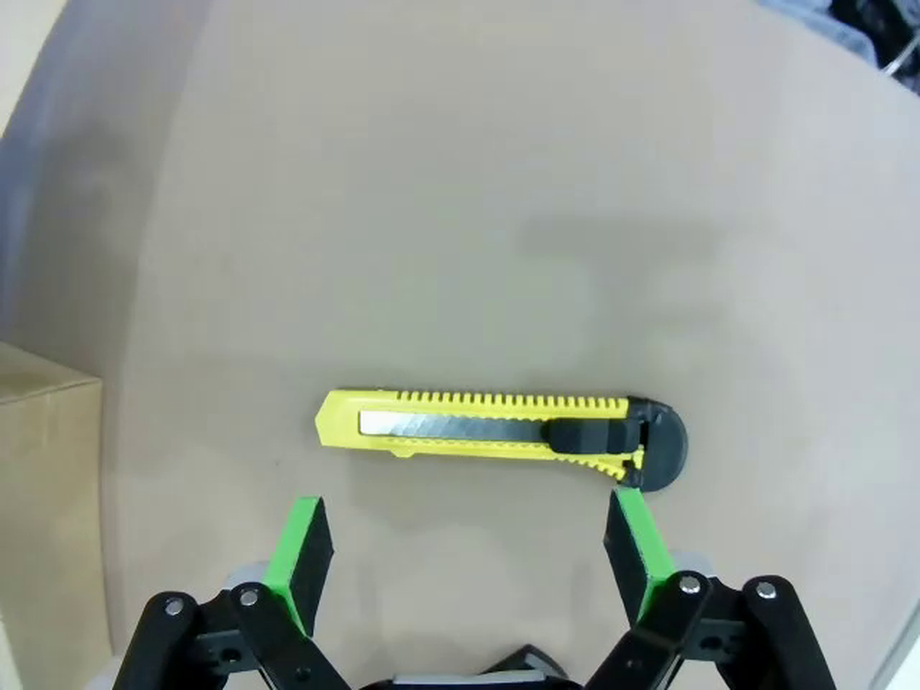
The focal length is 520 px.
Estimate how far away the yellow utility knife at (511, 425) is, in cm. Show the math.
True size: about 14.4 cm
Endpoints: (325, 400), (685, 450)
Apparent size = sqrt((685 - 325)^2 + (450 - 400)^2) = 363 px
Depth = focal length * true size / apparent size = 520 * 14.4 / 363 = 20.6 cm
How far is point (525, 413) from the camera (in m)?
0.193
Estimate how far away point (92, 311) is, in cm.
20.6
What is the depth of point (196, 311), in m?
0.204
